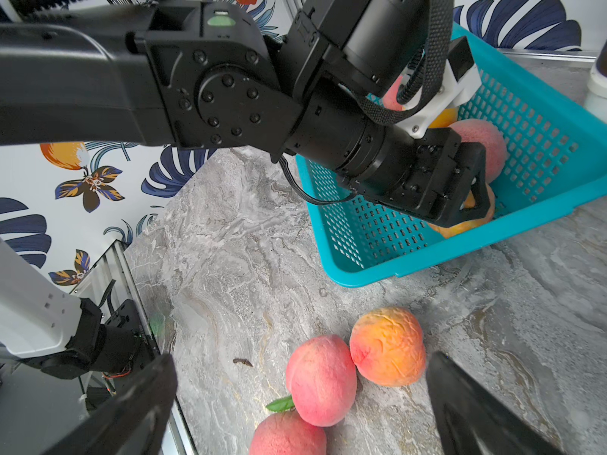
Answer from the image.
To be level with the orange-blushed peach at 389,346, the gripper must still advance four inches.
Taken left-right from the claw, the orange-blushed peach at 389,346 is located three inches to the right.
